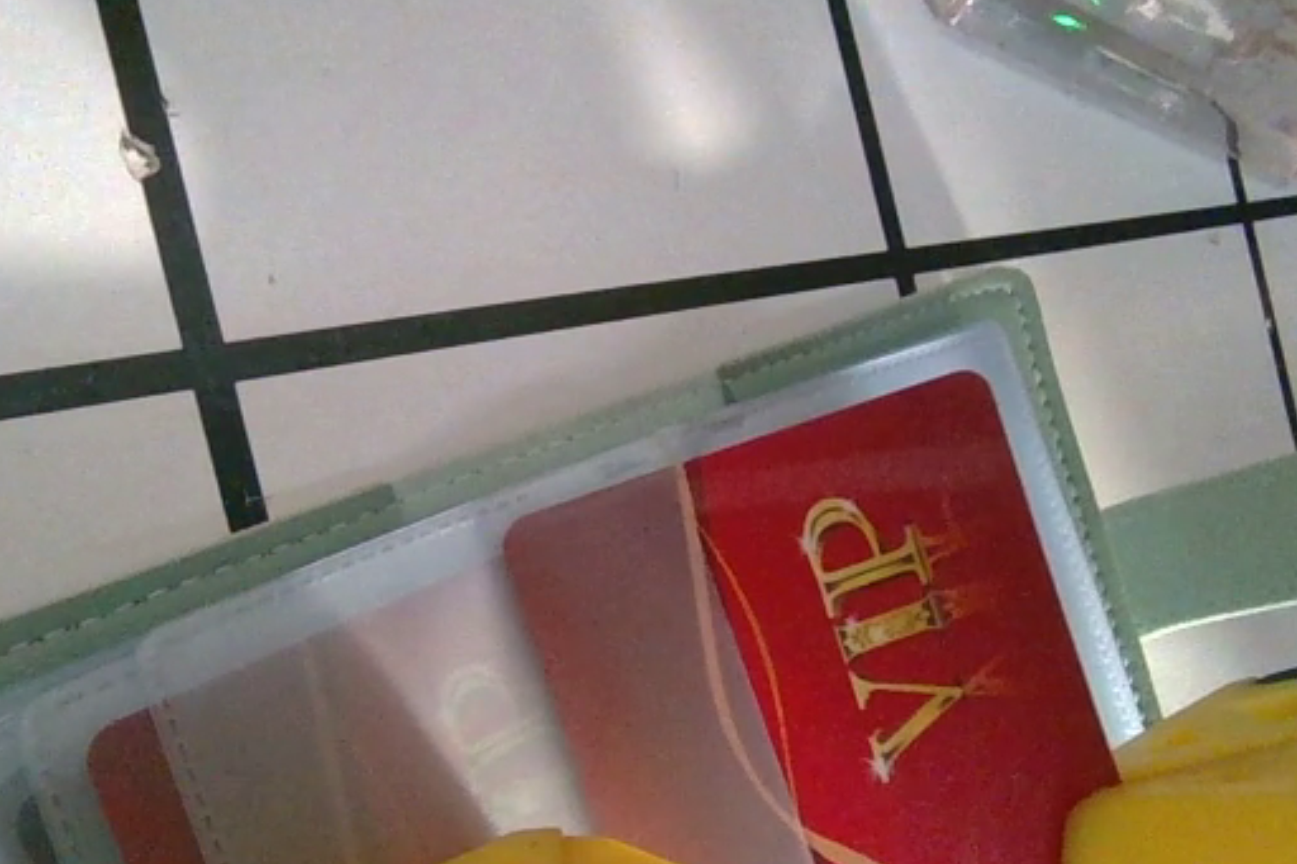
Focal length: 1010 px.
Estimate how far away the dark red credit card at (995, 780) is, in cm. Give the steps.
Actual size: about 3.4 cm
Edge pixels: (811, 843), (1106, 743)
Apparent size = sqrt((1106 - 811)^2 + (843 - 743)^2) = 311 px
Depth = focal length * actual size / apparent size = 1010 * 3.4 / 311 = 11.0 cm
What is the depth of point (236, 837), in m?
0.083
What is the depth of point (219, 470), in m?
0.097
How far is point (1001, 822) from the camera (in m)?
0.104
